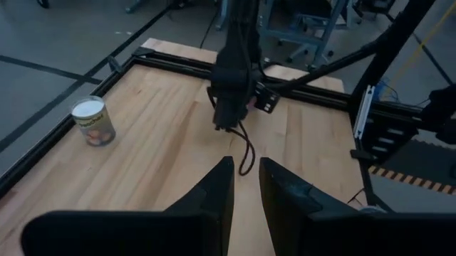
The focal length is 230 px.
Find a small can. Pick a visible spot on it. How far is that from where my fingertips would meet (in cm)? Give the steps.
Where the fingertips would meet: pixel (250, 170), depth ≈ 11.0 cm
Small can: pixel (89, 112), depth ≈ 48.3 cm
Ahead = object depth - fingertip depth = 48.3 - 11.0 = 37.3 cm
Right of the fingertips ≈ -30.5 cm
Down from the fingertips ≈ -5.6 cm
Distance = sqrt(ahead^2 + right^2 + down^2) = sqrt(37.3^2 + (-30.5)^2 + (-5.6)^2) = 48.5 cm
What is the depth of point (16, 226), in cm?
40.6
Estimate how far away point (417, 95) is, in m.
2.504
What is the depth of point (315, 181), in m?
0.546
